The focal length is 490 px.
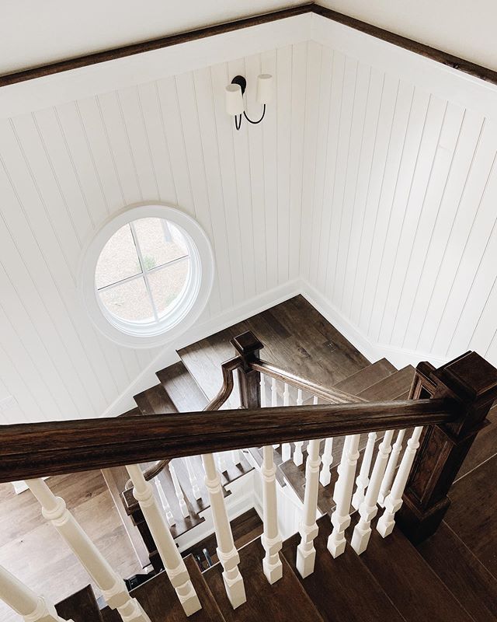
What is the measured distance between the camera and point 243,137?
3.38m

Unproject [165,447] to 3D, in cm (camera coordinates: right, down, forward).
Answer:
(-14, 23, 83)

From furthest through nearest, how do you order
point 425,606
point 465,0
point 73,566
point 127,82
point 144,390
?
1. point 144,390
2. point 73,566
3. point 127,82
4. point 465,0
5. point 425,606

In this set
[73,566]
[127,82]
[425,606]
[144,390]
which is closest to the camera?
[425,606]

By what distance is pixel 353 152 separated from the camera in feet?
10.9

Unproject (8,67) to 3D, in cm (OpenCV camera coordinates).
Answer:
(-120, -121, 244)

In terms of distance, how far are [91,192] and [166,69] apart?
0.84 meters

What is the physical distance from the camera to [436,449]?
1.49 metres

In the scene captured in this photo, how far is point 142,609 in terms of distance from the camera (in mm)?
1092

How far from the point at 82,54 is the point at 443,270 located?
238 centimetres

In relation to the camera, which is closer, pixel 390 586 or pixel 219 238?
pixel 390 586

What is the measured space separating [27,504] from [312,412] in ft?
11.4

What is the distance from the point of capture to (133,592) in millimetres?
1187

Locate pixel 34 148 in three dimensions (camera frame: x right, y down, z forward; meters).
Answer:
(-1.17, -0.89, 2.67)

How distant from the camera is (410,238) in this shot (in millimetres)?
3170

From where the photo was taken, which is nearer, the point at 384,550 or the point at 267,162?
the point at 384,550

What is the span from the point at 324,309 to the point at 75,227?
7.34 ft

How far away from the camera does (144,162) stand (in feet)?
10.2

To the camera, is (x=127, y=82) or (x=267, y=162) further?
(x=267, y=162)

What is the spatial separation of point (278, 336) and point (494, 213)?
6.87ft

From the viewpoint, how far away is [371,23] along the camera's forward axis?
282 centimetres

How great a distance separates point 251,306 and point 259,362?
6.50ft

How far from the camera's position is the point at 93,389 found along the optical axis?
3809mm
